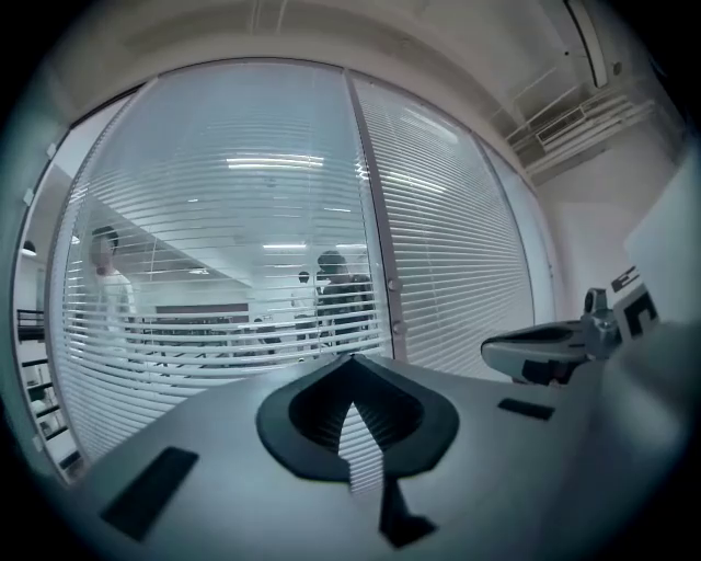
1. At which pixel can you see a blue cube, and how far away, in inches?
Not visible.
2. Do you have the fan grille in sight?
No.
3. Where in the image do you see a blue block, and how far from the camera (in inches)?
Not in view.
